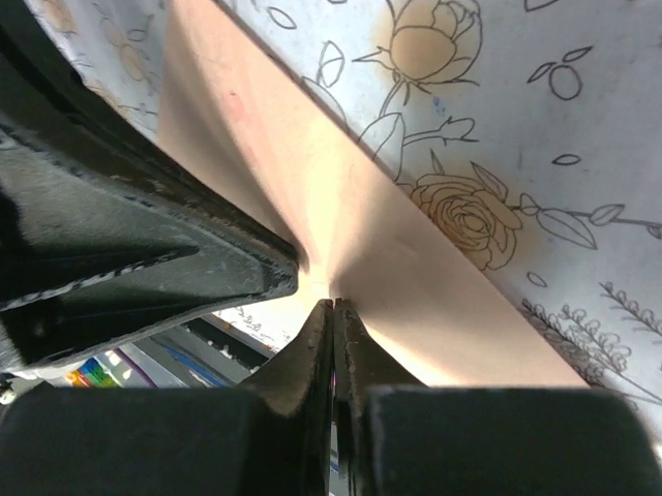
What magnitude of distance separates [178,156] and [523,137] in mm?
120

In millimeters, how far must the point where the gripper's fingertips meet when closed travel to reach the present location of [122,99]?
107

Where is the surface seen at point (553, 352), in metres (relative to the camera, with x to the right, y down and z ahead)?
(0.053, 0.025, 0.106)

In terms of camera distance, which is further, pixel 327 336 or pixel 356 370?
pixel 327 336

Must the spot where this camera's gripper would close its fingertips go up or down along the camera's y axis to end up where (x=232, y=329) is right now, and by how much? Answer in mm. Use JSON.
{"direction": "down", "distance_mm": 32}

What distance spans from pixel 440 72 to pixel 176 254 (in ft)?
0.27

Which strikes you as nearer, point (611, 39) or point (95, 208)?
point (611, 39)

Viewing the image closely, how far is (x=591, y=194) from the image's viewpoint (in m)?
0.08

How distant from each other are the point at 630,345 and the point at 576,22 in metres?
0.07

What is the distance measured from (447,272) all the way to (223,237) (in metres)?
0.06

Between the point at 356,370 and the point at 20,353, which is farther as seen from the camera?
the point at 20,353

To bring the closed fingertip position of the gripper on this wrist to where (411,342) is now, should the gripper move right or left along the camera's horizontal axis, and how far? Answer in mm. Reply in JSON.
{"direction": "right", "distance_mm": 24}

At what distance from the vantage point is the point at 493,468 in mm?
29

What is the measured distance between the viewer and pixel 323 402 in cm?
6.7

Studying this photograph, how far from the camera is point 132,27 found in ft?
0.43

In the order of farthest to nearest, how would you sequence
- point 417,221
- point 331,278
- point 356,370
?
point 331,278 > point 417,221 > point 356,370

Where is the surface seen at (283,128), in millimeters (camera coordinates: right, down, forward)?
(-12, -31, 116)

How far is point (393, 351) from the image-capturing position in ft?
0.48

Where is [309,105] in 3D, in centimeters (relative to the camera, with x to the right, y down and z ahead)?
(-0.5, -3.3, 10.6)

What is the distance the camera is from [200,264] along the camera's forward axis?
0.429 feet

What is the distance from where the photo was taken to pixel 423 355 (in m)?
0.14

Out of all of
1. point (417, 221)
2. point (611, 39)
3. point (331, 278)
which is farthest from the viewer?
point (331, 278)

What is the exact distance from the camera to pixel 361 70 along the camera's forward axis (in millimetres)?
92

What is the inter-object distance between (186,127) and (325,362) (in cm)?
9.2

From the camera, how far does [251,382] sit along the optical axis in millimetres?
80

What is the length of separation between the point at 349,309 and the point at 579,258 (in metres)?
0.06

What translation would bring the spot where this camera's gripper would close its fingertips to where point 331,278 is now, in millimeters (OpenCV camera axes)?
(-1, -10, -4)
